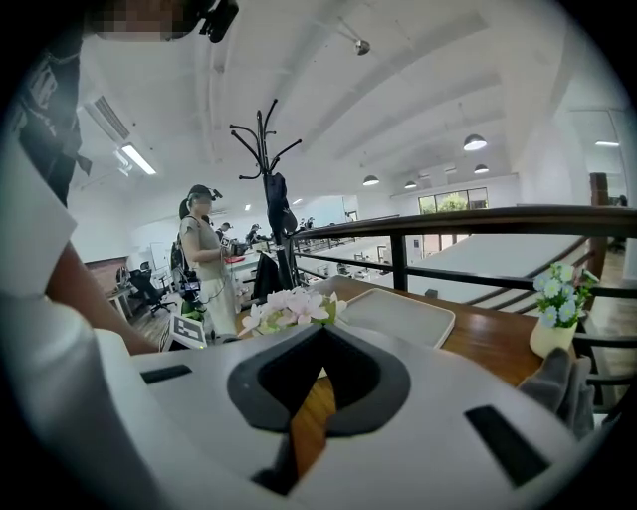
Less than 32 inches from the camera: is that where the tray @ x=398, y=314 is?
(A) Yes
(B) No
(A)
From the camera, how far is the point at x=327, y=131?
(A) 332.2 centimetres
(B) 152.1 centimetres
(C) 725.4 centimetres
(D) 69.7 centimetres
(A)
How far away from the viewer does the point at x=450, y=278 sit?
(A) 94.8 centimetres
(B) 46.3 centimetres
(B)
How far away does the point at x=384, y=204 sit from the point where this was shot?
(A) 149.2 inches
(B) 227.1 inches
(B)
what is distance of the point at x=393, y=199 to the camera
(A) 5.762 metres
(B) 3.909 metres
(A)
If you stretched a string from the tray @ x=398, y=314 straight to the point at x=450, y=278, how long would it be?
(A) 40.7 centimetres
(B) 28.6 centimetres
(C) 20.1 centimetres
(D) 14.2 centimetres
(B)
